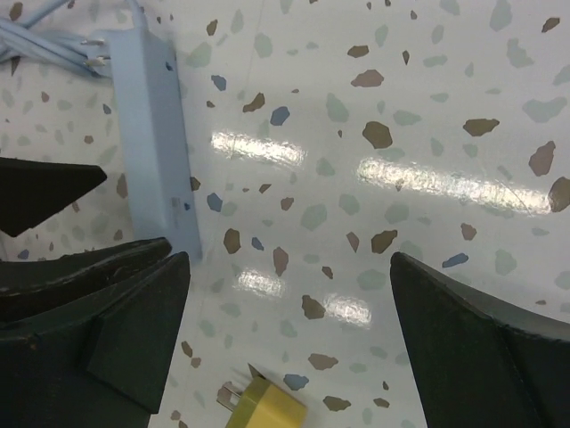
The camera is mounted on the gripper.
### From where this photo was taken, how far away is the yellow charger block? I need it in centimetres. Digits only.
23.5

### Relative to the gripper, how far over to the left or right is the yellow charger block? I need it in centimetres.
1.7 left

